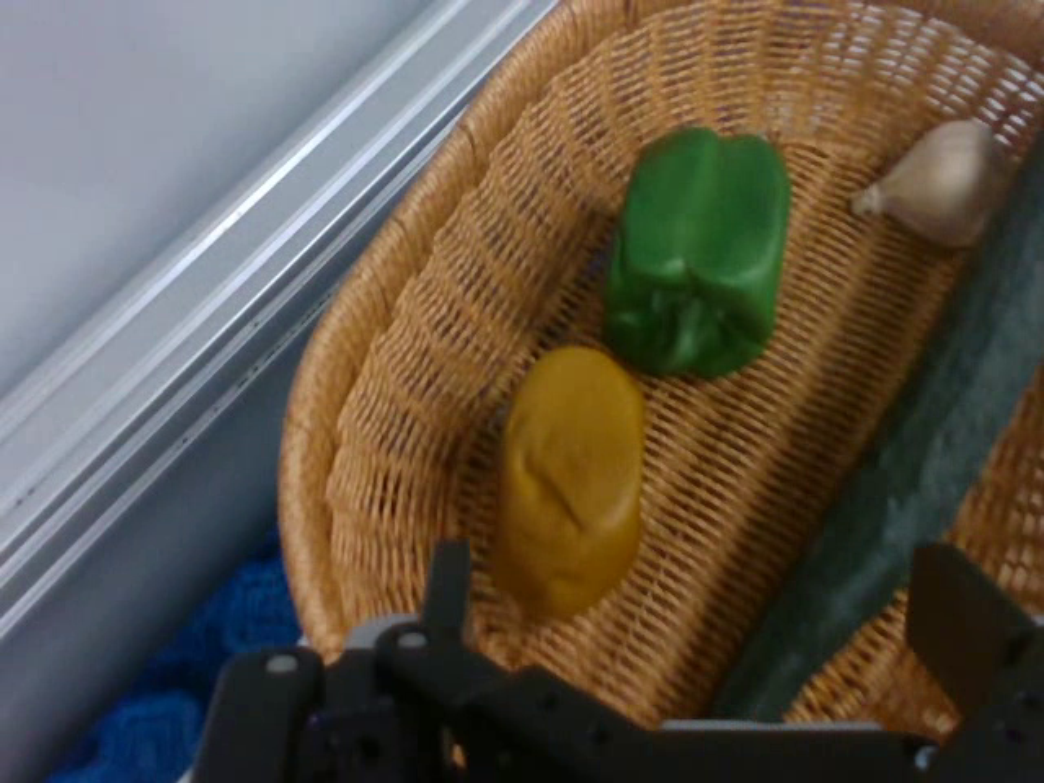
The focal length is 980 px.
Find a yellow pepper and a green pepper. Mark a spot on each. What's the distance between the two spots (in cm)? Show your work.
Yellow pepper: pixel (566, 477), depth ≈ 31.5 cm
Green pepper: pixel (702, 247), depth ≈ 34.1 cm
Difference across the image ≈ 9.1 cm
Depth difference = 34.1 − 31.5 = 2.6 cm
Distance = √(difference across the image² + depth difference²) = √(9.1² + 2.6²) = 9.5 cm
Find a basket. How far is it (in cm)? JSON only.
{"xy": [406, 393], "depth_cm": 36.9}
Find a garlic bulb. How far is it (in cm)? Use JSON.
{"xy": [938, 181], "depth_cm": 38.3}
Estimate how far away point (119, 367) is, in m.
0.432
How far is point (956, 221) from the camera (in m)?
0.387
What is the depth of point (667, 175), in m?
0.355
